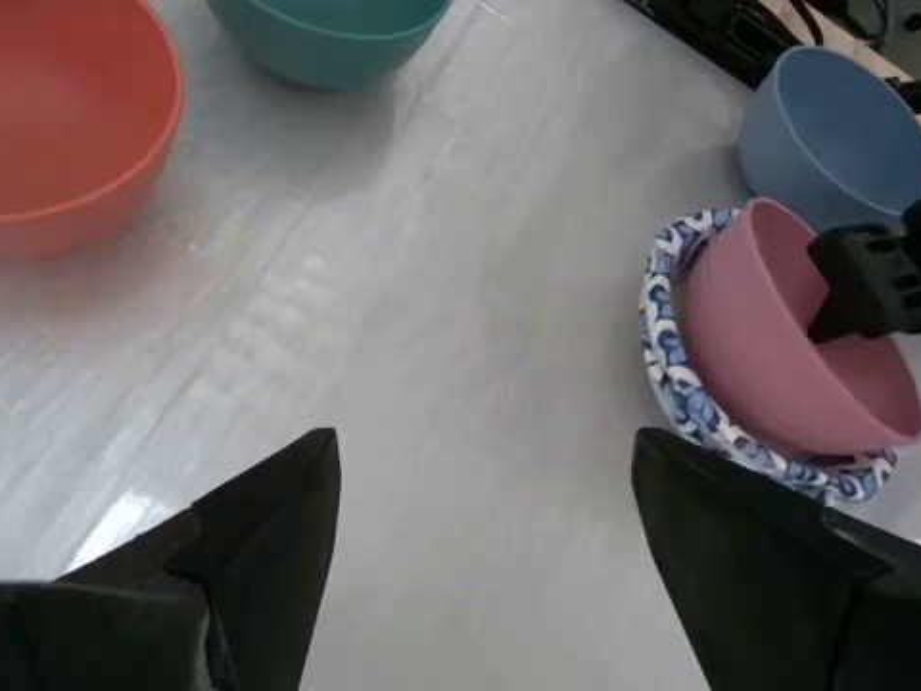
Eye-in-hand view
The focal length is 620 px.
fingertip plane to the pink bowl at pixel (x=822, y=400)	16.5 centimetres
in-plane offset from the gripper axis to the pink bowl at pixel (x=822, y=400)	Right by 17.1 centimetres, then down by 6.4 centimetres
